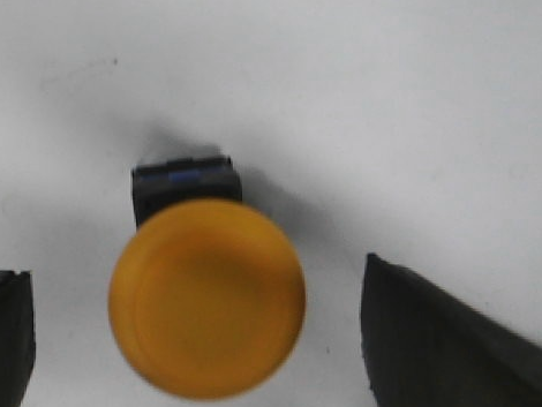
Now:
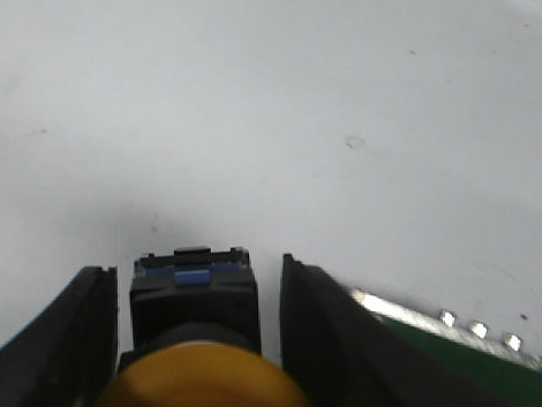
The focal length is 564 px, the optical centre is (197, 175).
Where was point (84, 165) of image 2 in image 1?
[197, 129]
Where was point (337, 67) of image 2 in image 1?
out of view
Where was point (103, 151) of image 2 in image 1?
[226, 112]
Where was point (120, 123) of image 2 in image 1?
[257, 72]
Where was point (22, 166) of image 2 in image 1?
[106, 121]
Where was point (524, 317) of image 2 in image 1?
out of view
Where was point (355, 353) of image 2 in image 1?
on the gripper
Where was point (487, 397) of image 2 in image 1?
on the gripper
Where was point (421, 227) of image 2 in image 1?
out of view
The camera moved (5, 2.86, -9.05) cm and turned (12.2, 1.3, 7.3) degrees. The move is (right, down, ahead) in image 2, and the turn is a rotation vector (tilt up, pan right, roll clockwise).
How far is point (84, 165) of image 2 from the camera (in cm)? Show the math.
In image 1: (197, 129)
Lens distortion: small
With the camera's turn undone = (197, 129) rotated by (-12.2, -1.3, -7.3) degrees = (186, 251)
Parallax in x = 186 - 84 = 102 px
Pixels from centre = 186 - 197 = -11 px
Depth = (focal length × move right - pixels from centre × move ahead) / parallax = (564 × 5 - (-11) × (-9.05)) / 102 = (2820 - 99.55) / 102 = 2720.45 / 102 = 26.7 cm
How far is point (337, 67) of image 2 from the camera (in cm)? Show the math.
In image 1: out of view, so can't triangulate
Depth by eye ≈ 28.3 cm
